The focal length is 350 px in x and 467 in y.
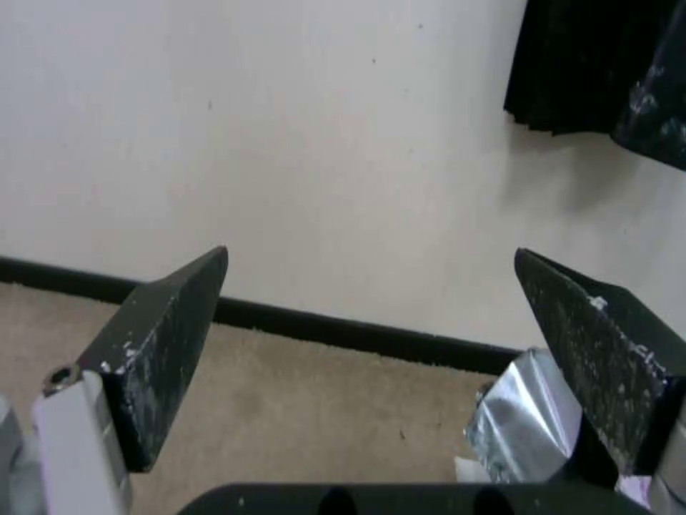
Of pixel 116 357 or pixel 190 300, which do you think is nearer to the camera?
pixel 116 357

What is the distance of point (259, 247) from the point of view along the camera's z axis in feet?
2.186

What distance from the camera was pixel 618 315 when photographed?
81mm

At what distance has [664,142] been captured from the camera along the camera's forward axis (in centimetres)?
38.6

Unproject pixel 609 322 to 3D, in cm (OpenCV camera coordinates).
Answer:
(6.2, 1.1, 7.9)

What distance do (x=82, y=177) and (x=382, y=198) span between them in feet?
1.860

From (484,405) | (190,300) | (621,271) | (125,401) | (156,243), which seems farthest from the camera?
(156,243)

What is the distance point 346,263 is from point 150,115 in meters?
0.388

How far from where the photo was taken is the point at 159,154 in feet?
2.017

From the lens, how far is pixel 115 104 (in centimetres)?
58.8

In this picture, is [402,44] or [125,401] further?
[402,44]

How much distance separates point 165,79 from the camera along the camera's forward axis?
1.829ft

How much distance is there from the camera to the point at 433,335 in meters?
0.694

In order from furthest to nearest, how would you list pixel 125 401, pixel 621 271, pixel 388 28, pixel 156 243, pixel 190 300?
pixel 156 243 > pixel 621 271 > pixel 388 28 > pixel 190 300 > pixel 125 401

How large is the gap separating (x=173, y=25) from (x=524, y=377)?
57.9 cm

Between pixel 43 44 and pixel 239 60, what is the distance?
1.089 ft

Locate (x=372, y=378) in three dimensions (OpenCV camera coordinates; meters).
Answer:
(0.062, 0.172, 0.682)

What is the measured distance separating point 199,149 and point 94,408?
0.592m

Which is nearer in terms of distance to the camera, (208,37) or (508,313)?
(208,37)

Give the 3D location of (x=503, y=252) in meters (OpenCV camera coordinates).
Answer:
(0.280, -0.010, 0.600)

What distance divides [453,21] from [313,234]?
0.335 meters

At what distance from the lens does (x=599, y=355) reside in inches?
3.22

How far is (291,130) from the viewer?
0.564m
